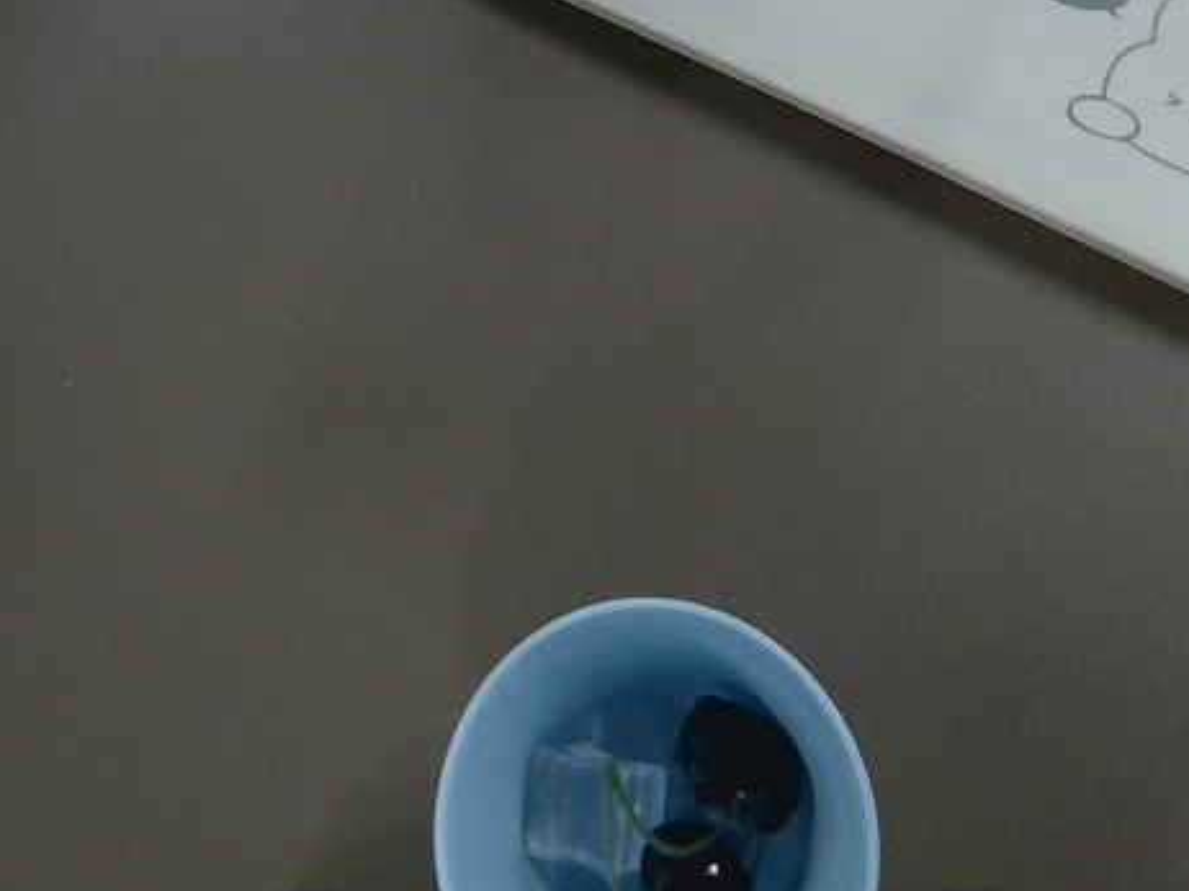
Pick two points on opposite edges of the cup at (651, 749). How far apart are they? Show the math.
True size ≈ 7.1 cm
Opposite edges: (449, 749), (858, 749)
Apparent size = 858 − 449 = 409 px
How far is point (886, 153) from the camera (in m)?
0.34
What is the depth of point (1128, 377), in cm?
30.4
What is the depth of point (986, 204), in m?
0.33
